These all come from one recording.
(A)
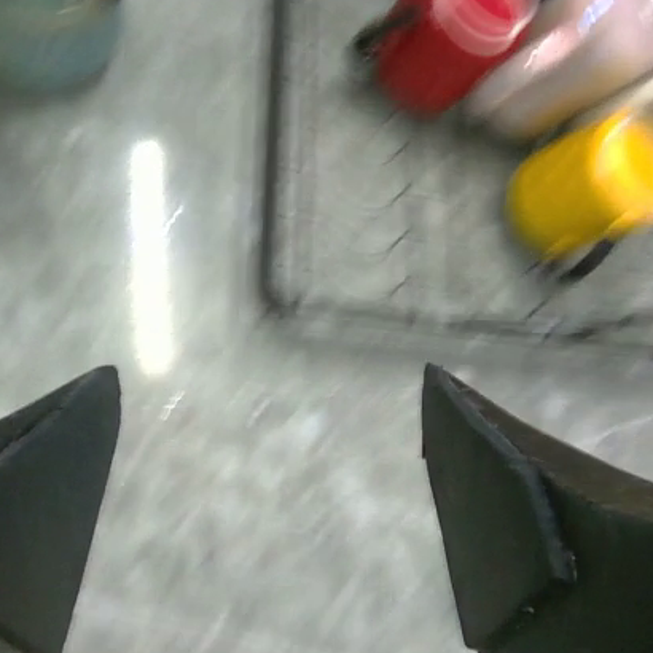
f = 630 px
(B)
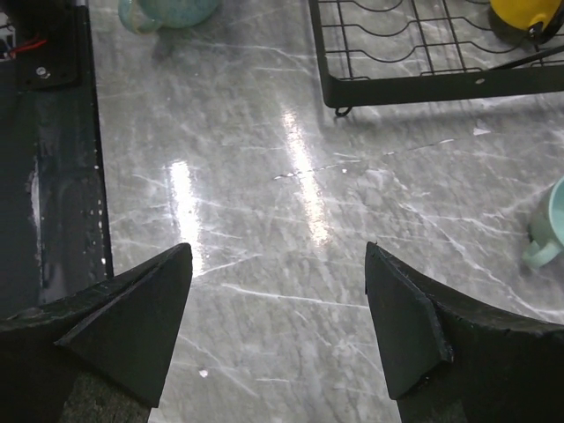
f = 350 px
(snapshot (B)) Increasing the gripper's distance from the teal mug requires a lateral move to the right.
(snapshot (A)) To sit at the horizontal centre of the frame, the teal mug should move right.
